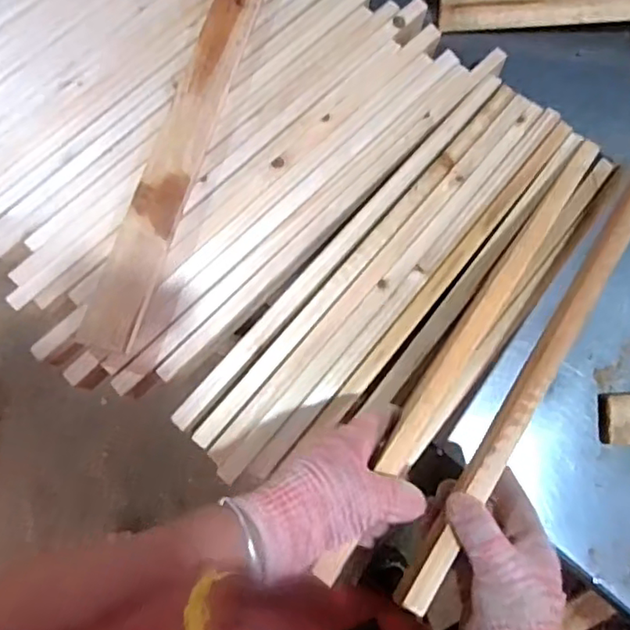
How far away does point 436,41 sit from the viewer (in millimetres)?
660

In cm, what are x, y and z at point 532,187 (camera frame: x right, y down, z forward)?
(23.1, -13.6, 62.2)

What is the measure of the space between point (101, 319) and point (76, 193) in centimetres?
14.2

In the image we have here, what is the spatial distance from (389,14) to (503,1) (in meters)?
0.14

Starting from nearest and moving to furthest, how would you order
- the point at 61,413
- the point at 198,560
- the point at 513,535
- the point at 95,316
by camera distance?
the point at 198,560
the point at 513,535
the point at 95,316
the point at 61,413

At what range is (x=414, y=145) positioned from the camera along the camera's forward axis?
2.056ft

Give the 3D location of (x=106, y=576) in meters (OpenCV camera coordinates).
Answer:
(-0.128, 0.160, 0.367)

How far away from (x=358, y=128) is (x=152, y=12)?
27.3 cm

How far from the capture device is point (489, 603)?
0.42 meters

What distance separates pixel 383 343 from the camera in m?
0.58

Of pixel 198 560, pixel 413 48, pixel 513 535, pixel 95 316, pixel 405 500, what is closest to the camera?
pixel 198 560

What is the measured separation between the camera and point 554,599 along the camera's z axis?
0.42 meters

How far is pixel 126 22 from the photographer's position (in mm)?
654

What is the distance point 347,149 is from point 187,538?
416mm

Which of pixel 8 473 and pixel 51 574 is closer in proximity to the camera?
pixel 51 574

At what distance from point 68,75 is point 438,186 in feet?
1.37

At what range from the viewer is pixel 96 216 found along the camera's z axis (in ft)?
1.97

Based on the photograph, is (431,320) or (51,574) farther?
(431,320)

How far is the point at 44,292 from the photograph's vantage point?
0.58 meters

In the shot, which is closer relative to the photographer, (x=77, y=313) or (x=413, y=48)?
(x=77, y=313)

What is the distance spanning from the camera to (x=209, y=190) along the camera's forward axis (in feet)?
1.97

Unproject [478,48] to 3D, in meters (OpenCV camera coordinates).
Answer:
(0.200, -0.325, 0.708)

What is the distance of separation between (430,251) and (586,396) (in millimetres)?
227
